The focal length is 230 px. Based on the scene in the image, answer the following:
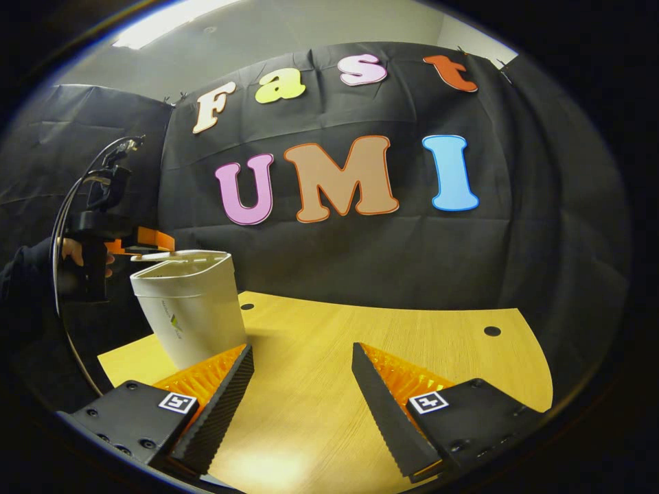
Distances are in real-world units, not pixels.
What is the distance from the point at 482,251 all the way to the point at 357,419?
62.3 centimetres

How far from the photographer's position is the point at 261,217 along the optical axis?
80.7 centimetres

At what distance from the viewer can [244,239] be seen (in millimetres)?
851

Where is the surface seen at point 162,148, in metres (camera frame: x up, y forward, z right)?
(0.673, 0.900, -0.899)

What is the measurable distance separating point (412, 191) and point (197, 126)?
1.029m

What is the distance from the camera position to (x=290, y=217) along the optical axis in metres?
0.774

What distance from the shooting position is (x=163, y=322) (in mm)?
293

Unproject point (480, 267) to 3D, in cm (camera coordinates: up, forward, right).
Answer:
(-5.9, 60.4, 48.4)

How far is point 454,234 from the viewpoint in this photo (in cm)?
61.8

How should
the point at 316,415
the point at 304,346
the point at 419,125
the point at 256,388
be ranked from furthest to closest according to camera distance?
the point at 419,125, the point at 304,346, the point at 256,388, the point at 316,415

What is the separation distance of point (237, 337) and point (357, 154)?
0.669m

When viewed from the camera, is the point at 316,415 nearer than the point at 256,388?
Yes

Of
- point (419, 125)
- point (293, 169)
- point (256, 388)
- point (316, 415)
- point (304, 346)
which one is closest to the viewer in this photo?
point (316, 415)

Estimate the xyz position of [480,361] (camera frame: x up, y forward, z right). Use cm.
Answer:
(-25.0, 32.8, 32.6)

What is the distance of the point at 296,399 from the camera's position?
28.9 centimetres

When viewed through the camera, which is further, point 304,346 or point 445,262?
point 445,262

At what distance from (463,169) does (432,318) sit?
0.506 m

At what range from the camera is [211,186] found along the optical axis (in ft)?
2.791

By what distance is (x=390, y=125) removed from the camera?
0.610m

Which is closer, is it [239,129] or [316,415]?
[316,415]

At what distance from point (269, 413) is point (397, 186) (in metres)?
0.704

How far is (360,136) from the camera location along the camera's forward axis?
2.121ft

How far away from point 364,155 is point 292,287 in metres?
0.583
